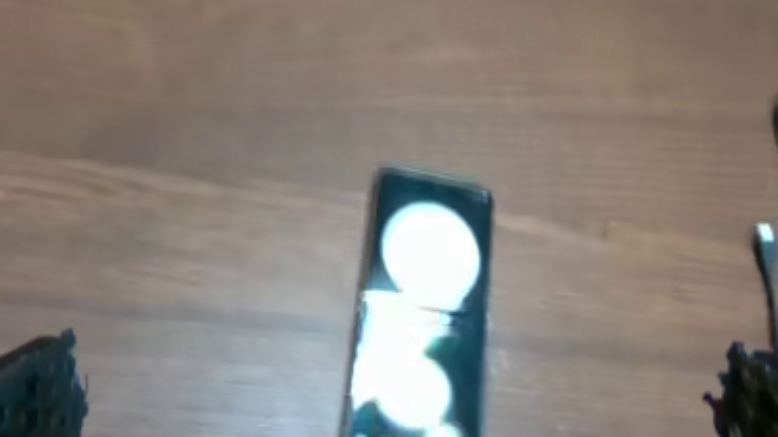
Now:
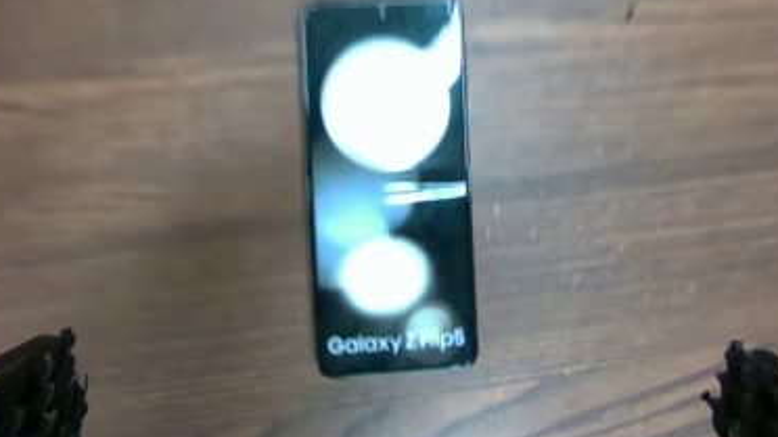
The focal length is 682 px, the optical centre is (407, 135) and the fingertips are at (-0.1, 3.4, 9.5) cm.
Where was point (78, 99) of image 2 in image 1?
[193, 193]
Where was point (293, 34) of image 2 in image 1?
[368, 188]
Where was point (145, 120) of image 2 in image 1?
[241, 221]
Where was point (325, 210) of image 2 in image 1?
[370, 324]
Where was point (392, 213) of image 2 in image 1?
[426, 339]
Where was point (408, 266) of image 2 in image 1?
[436, 386]
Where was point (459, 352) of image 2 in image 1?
out of view
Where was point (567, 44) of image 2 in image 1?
[561, 244]
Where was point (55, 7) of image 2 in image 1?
[196, 126]
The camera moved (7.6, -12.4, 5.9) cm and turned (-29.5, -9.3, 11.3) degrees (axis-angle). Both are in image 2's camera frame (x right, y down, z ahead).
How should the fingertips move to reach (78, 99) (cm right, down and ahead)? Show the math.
Same point in image 1: (193, 193)
Lens distortion: small
With the camera's turn undone = (193, 193) rotated by (29.5, 9.3, -11.3) degrees = (279, -137)
Parallax in y = -137 - 99 = -236 px
Pixels from centre = -137 - 135 = -272 px
Depth = (focal length * move down - pixels from centre * move ahead) / parallax = (682 * (-12.4) - (-272) * 5.9) / (-236) = (-8456.8 - (-1604.8)) / (-236) = -6852 / (-236) = 29.0 cm
Right of the camera: about -14.2 cm
Down from the camera: about -1.6 cm
From the fingertips = (right, down, depth) - fingertips = (-14.2, -1.6, 29.0) - (-0.1, 3.4, 9.5) = (-14.1, -5.0, 19.5) cm
Between the fingers? no
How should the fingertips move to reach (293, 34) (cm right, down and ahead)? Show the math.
Same point in image 1: (368, 188)
Lens distortion: small
With the camera's turn undone = (368, 188) rotated by (29.5, 9.3, -11.3) degrees = (457, -187)
Parallax in y = -187 - 34 = -221 px
Pixels from centre = -187 - 135 = -322 px
Depth = (focal length * move down - pixels from centre * move ahead) / parallax = (682 * (-12.4) - (-322) * 5.9) / (-221) = (-8456.8 - (-1899.8)) / (-221) = -6557 / (-221) = 29.7 cm
Right of the camera = (x - centre x) * depth / focal length = (293 - 407) * 29.7 / 682 = -5.0 cm
Down from the camera = (y - centre y) * depth / focal length = (34 - 135) * 29.7 / 682 = -4.4 cm
From the fingertips = (right, down, depth) - fingertips = (-5.0, -4.4, 29.7) - (-0.1, 3.4, 9.5) = (-4.9, -7.8, 20.2) cm
Between the fingers? no
